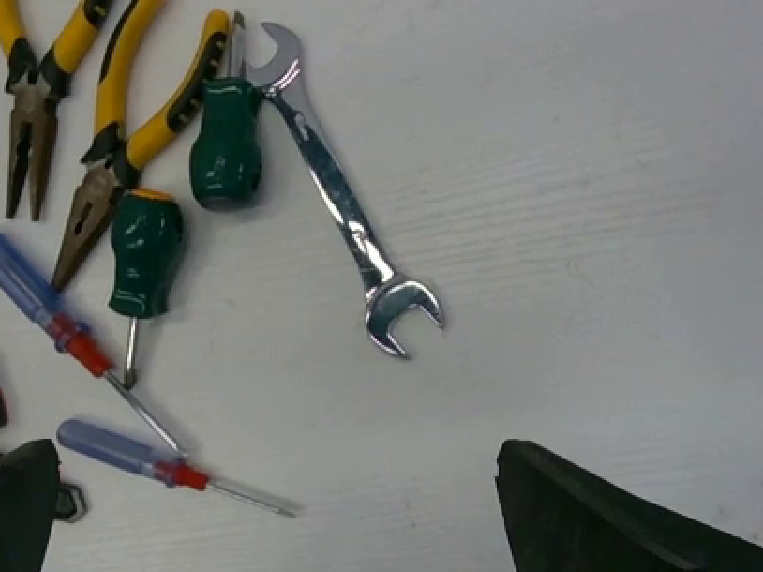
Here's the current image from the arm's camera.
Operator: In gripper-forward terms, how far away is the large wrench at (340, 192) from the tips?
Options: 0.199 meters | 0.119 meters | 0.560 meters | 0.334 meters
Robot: 0.199 meters
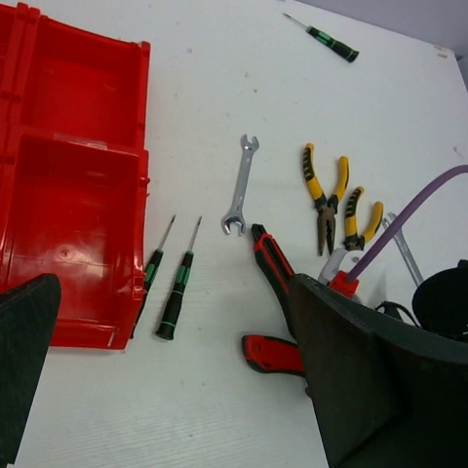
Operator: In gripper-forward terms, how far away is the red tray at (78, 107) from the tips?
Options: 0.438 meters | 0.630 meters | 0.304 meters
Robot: 0.304 meters
